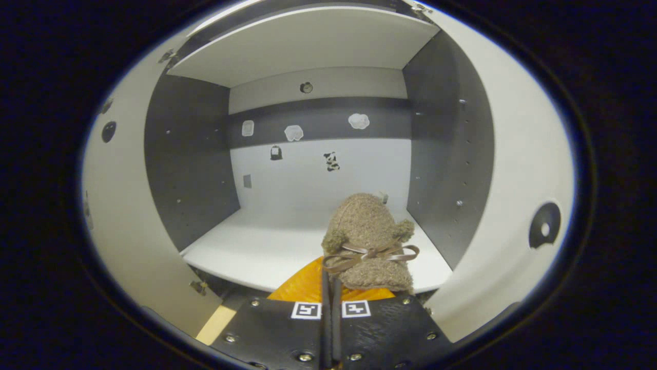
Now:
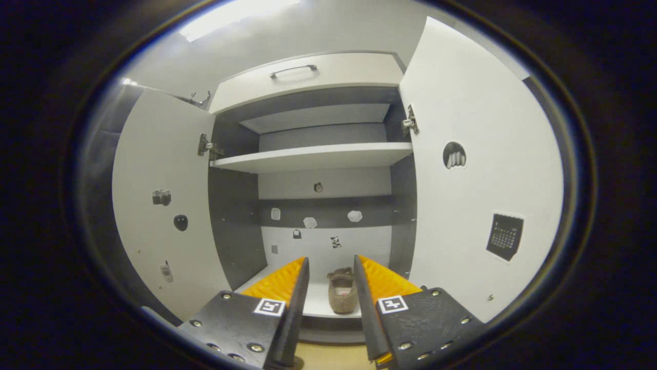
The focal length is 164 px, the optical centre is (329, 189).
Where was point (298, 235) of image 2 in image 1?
[278, 154]
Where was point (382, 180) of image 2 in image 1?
[393, 82]
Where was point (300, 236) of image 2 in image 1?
[280, 155]
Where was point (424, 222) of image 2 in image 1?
[497, 69]
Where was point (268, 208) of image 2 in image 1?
[238, 123]
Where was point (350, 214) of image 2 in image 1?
[352, 118]
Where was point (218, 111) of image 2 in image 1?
out of view
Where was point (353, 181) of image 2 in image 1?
[354, 79]
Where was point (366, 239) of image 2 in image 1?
[376, 158]
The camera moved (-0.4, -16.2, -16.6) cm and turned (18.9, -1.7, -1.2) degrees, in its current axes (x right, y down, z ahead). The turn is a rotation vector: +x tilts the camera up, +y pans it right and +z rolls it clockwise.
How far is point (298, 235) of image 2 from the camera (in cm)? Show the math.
Match in image 1: (278, 154)
Lens distortion: too large to triangulate
Estimated depth ≈ 58.7 cm
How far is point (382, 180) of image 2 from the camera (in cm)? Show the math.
Match in image 1: (393, 82)
Lens distortion: too large to triangulate
Estimated depth ≈ 56.1 cm
